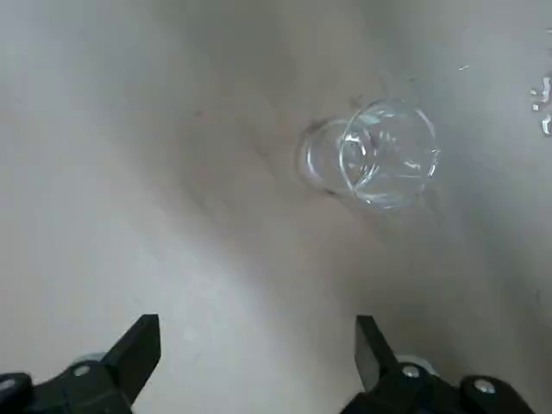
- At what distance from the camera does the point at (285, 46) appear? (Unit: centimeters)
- 37.2 cm
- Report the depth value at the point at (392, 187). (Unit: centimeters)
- 42.2 cm
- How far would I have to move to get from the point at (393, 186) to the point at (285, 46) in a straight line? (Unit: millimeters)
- 212 mm
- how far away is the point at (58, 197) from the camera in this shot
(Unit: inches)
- 13.7 in
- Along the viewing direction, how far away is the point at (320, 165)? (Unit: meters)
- 0.399 m
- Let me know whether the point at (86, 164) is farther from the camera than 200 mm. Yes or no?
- yes
